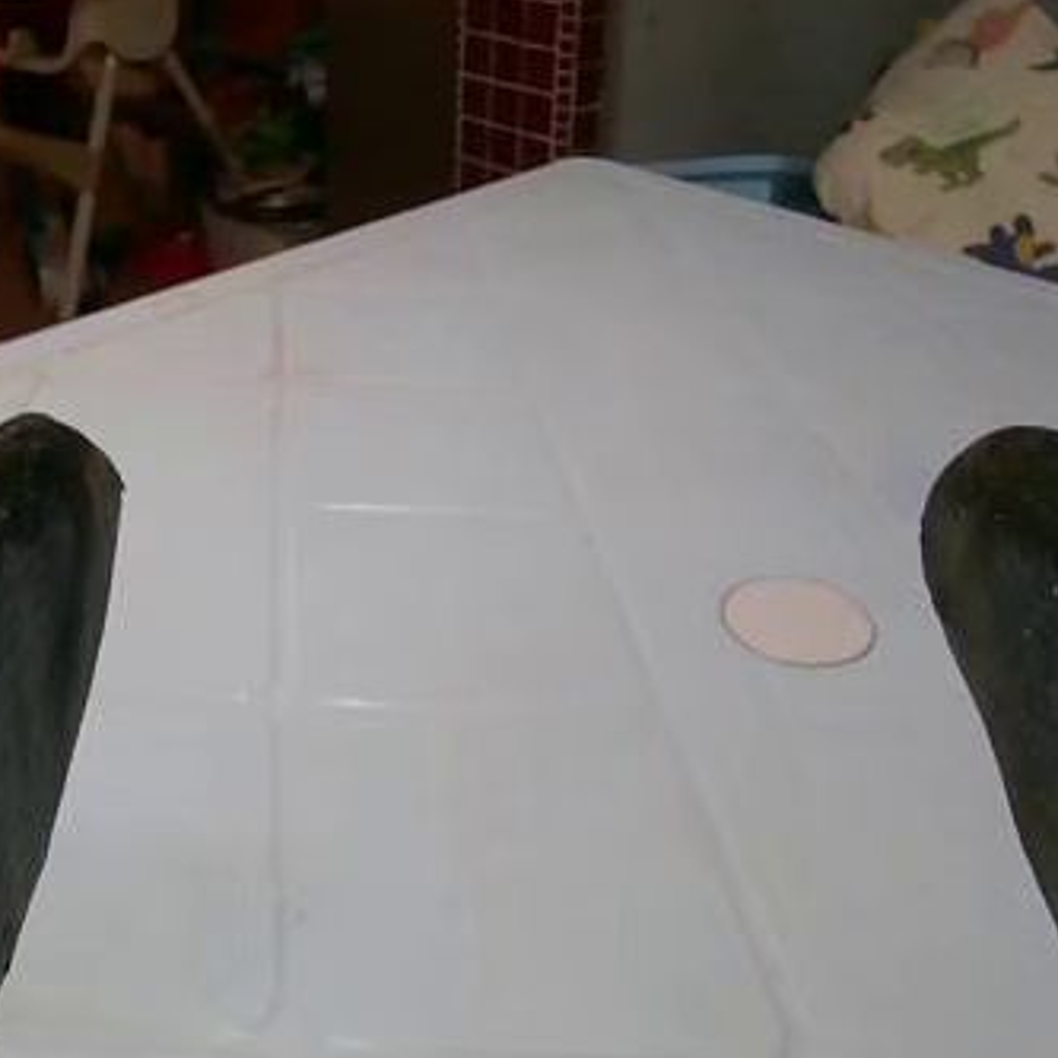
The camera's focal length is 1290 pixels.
### Tell me the width of the small round sticker in the real world. Use cm.
roughly 5 cm

### depth from camera for the small round sticker
Use cm.
roughly 42 cm

